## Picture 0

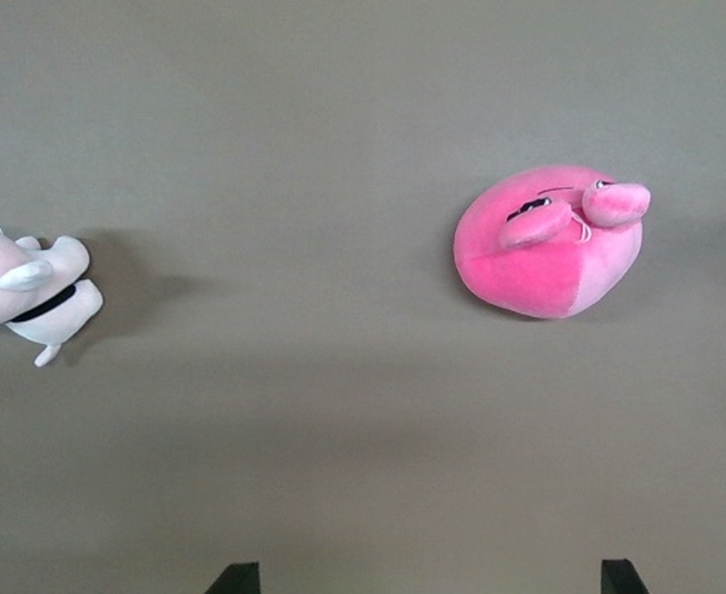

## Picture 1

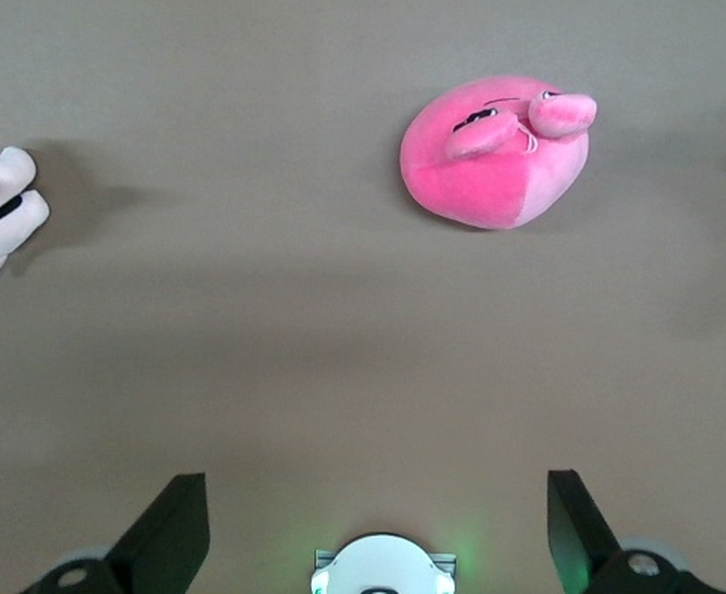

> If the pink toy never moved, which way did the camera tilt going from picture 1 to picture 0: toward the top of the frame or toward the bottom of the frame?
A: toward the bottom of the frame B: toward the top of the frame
B
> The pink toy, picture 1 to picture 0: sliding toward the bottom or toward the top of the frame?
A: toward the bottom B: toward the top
A
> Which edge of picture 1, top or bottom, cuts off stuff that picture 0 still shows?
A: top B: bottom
A
